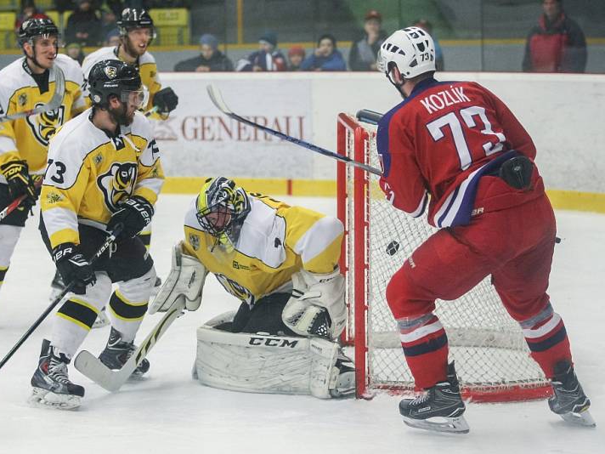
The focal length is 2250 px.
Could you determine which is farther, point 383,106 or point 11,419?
point 383,106

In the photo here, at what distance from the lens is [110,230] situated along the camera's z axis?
7.18 metres

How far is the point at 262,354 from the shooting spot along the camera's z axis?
278 inches

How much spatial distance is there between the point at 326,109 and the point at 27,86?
5.94 m

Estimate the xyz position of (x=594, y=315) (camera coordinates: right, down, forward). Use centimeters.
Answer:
(118, 36, 911)

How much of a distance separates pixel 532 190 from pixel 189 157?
9.28 m

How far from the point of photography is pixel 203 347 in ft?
24.0

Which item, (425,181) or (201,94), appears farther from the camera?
(201,94)

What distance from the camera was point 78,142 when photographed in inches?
271

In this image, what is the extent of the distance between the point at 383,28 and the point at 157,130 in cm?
170

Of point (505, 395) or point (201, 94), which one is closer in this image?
point (505, 395)

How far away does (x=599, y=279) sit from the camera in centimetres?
1036

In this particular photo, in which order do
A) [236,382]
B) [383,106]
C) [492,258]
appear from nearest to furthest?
[492,258] → [236,382] → [383,106]

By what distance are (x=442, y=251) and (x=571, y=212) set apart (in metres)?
7.43

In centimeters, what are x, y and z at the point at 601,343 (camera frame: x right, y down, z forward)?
(110, 43, 830)

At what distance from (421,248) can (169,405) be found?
46.2 inches

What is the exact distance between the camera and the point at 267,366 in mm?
7082

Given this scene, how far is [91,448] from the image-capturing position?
6.23m

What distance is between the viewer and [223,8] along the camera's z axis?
16.3 meters

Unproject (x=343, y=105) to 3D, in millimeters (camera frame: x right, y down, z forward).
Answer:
(269, -792, 14720)

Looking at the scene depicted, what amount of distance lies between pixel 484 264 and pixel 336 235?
89 cm

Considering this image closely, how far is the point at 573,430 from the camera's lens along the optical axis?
640 cm

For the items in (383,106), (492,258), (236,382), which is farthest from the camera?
(383,106)
